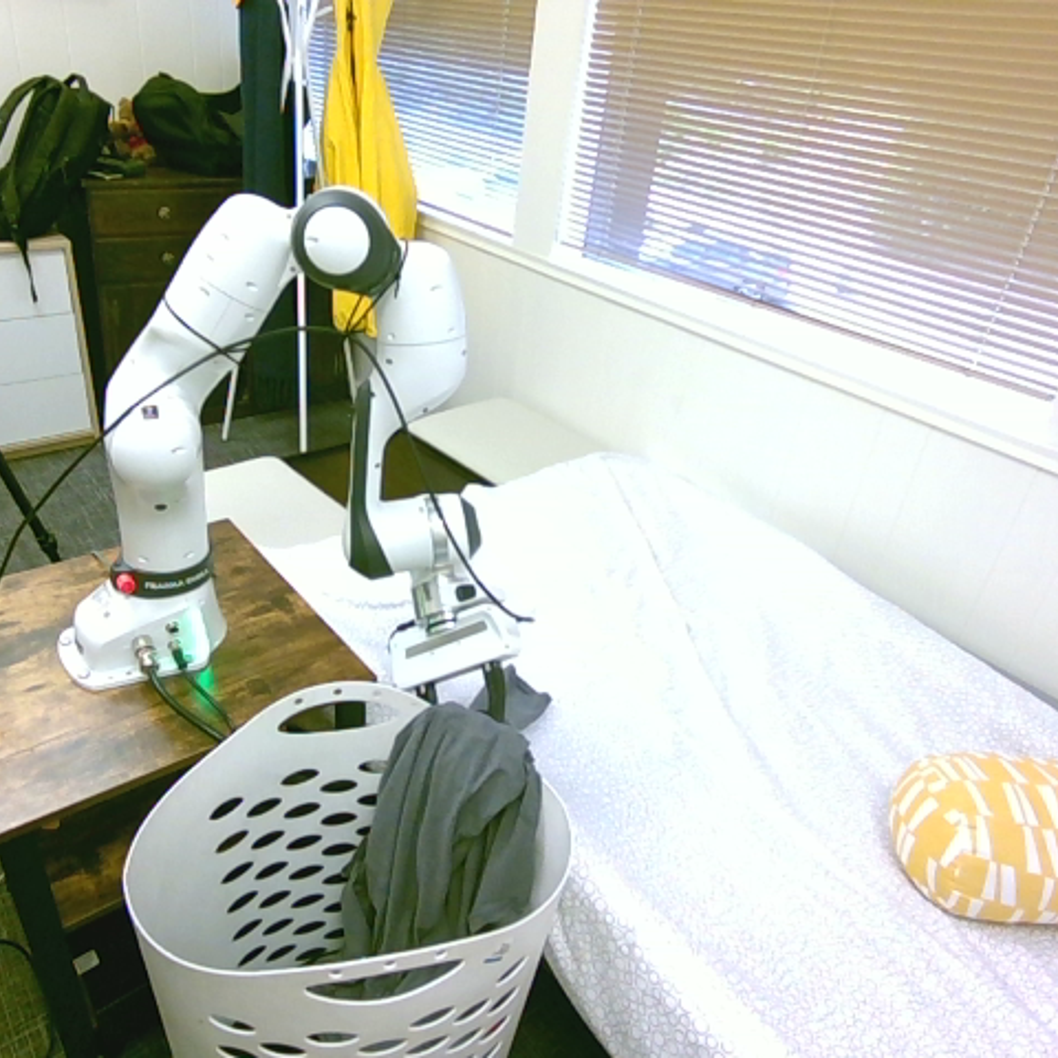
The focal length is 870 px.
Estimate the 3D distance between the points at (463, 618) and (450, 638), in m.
0.037
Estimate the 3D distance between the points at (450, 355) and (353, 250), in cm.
17.5
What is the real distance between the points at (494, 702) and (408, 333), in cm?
47.8
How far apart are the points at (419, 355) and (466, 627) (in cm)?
37.1
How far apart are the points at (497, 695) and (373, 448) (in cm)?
35.8
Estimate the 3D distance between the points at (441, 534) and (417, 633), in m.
0.172
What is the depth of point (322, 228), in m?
0.908
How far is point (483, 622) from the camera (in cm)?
115.5
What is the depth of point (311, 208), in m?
0.910
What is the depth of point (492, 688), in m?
1.132
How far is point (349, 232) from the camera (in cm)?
91.1
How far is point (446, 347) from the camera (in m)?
1.024
